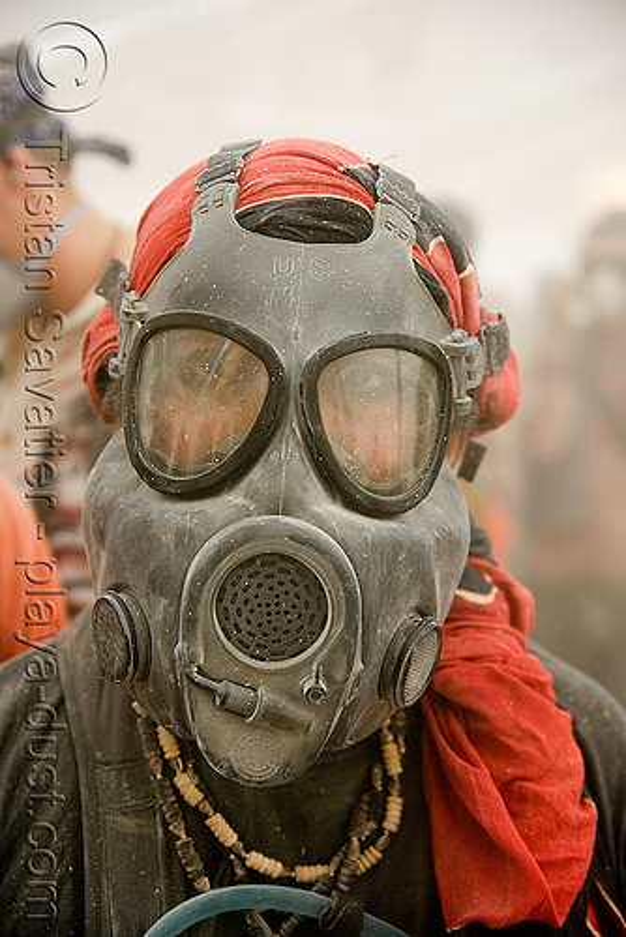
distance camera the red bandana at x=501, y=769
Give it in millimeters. roughly 783 mm
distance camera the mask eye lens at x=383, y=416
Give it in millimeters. roughly 747 mm
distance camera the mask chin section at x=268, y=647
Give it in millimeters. roughly 706 mm
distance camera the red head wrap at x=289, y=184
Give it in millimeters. roughly 761 mm
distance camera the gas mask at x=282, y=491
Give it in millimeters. roughly 717 mm
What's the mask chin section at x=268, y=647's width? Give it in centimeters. roughly 7.7 cm
